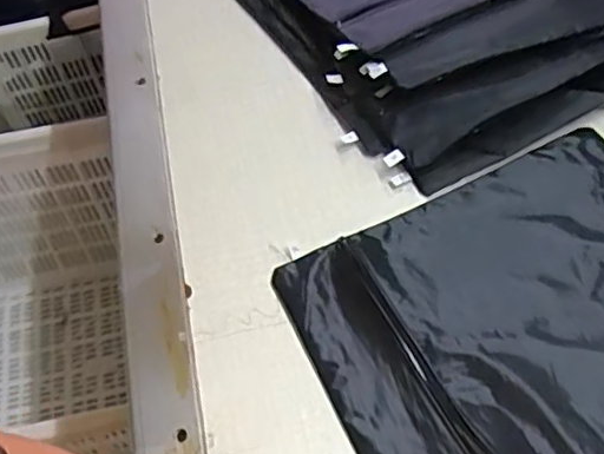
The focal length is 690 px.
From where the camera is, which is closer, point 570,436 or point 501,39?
point 570,436

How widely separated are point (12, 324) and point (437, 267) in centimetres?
112.5

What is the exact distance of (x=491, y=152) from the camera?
1.930 ft

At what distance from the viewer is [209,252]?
572mm

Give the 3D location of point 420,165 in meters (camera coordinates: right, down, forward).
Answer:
(0.102, -0.052, 0.588)

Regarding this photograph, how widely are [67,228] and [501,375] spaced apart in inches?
43.72

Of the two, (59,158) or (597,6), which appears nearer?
(597,6)

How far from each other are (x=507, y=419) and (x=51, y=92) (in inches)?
54.85

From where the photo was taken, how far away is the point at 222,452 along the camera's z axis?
0.476 m

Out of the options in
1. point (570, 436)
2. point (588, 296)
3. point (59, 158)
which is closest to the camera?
point (570, 436)

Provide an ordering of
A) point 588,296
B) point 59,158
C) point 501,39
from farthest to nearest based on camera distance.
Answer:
point 59,158 → point 501,39 → point 588,296

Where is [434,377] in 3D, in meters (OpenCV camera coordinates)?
(0.095, 0.108, 0.484)

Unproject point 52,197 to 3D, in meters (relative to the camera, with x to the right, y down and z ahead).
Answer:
(-0.477, -0.055, 1.340)

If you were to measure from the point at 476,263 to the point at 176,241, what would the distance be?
0.248 m

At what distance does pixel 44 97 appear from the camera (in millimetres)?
1590

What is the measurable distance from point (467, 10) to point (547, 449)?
0.382 m

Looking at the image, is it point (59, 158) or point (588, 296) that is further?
point (59, 158)

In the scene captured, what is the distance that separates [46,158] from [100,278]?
12.81 inches

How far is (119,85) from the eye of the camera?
2.254 feet

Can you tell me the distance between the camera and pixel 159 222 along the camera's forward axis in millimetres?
591

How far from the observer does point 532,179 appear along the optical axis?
575 millimetres

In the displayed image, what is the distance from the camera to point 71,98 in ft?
5.281

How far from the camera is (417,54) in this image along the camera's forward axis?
0.598 metres
